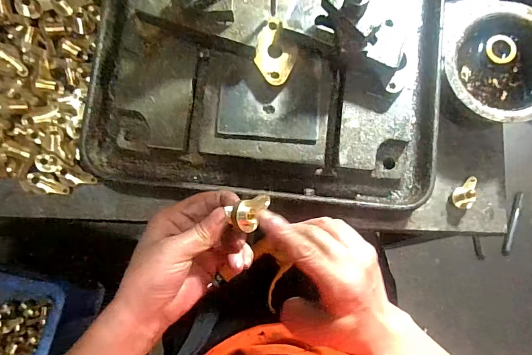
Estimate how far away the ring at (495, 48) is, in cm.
42.4
